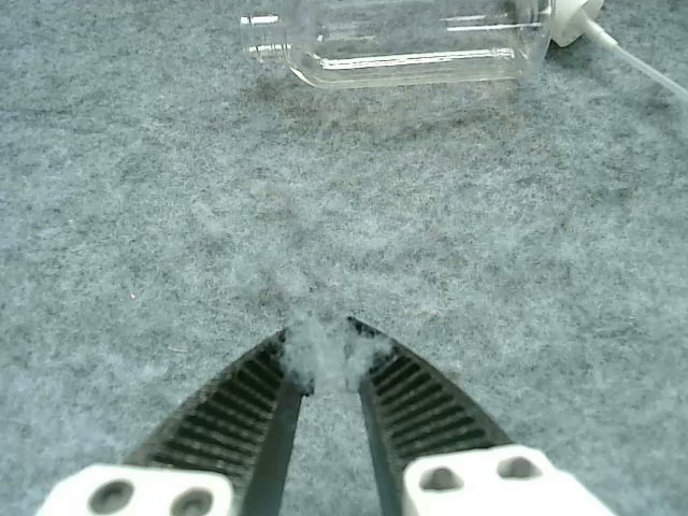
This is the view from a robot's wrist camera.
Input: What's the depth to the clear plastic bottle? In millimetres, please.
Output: 209 millimeters
